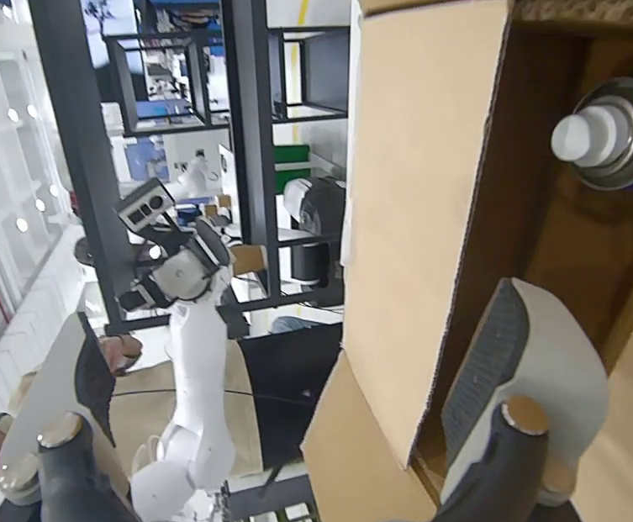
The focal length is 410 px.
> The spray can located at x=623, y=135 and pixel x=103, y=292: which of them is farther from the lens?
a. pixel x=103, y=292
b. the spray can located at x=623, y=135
a. pixel x=103, y=292
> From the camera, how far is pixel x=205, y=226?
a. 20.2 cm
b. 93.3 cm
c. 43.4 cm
c. 43.4 cm
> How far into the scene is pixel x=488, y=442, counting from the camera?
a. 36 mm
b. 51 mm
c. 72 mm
c. 72 mm
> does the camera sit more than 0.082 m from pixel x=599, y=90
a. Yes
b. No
a. Yes
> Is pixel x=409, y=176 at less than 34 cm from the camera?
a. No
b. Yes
b. Yes
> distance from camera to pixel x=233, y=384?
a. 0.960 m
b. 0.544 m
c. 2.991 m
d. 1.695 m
a. 0.960 m
